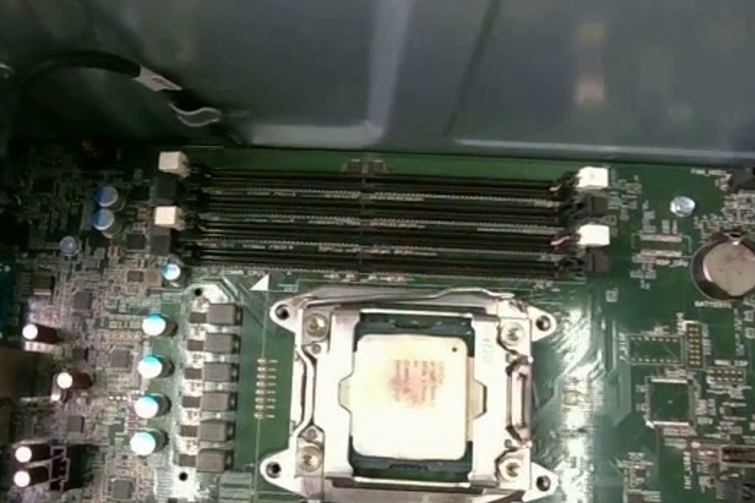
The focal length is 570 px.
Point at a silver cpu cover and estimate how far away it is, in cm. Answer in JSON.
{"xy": [394, 396], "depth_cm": 19.7}
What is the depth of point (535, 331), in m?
0.205
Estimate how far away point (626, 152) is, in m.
0.210
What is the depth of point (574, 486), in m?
0.199
